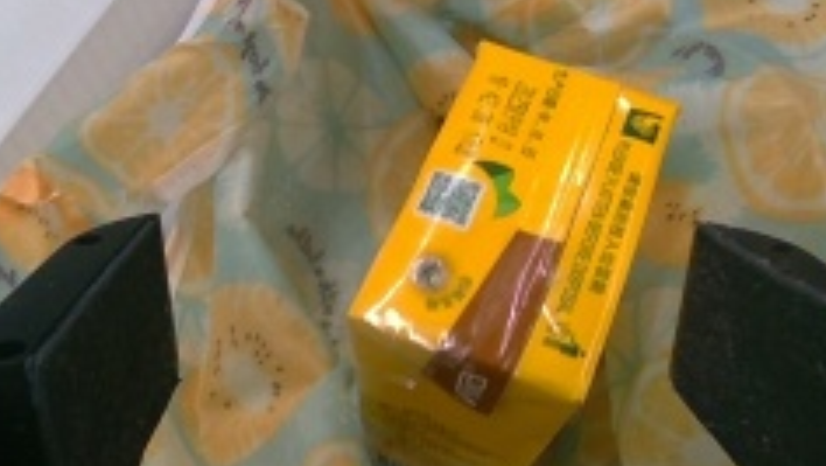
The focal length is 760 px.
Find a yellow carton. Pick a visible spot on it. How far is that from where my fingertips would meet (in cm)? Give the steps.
Where the fingertips would meet: at (407, 254), depth: about 10.8 cm
Yellow carton: at (519, 264), depth: about 12.5 cm
Ahead = object depth - fingertip depth = 12.5 - 10.8 = 1.7 cm
Right of the fingertips: about 1.9 cm
Down from the fingertips: about 0.1 cm
Total distance = sqrt(ahead^2 + right^2 + down^2) = sqrt(1.7^2 + 1.9^2 + 0.1^2) = 2.6 cm
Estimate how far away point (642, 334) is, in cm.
18.0
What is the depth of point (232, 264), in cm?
18.2
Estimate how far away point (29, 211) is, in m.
0.21
